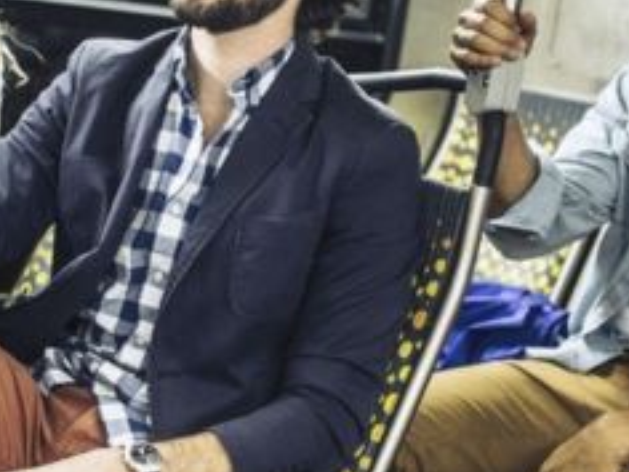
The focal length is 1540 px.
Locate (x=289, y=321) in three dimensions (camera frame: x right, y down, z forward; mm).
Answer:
(-39, 131, 2382)

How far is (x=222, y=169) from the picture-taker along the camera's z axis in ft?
7.85

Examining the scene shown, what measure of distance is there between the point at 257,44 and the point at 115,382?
2.01 ft

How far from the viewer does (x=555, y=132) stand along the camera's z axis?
4.18 m

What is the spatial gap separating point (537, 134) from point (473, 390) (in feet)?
4.14

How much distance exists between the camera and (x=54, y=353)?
253 cm

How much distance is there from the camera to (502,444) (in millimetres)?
3090

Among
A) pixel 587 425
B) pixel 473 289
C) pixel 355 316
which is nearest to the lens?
pixel 355 316

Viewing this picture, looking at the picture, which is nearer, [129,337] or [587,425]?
[129,337]

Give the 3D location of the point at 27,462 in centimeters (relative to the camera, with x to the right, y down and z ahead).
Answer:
(-44, 34, 234)

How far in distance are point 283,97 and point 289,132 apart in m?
0.07

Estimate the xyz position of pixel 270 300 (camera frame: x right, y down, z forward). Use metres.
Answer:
(-0.07, 0.10, 2.35)

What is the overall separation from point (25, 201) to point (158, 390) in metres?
0.45

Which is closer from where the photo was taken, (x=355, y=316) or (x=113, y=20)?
(x=355, y=316)

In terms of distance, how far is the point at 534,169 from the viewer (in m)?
3.04

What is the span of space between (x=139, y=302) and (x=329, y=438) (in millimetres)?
398

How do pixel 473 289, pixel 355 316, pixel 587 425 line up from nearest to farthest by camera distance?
pixel 355 316, pixel 587 425, pixel 473 289

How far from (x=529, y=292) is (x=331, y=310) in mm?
1501

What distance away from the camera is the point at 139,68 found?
8.58 ft

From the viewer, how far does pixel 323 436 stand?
2.28 meters

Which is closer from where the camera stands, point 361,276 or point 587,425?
point 361,276

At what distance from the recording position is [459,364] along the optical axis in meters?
3.47

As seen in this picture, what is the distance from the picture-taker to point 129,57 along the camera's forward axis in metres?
2.61
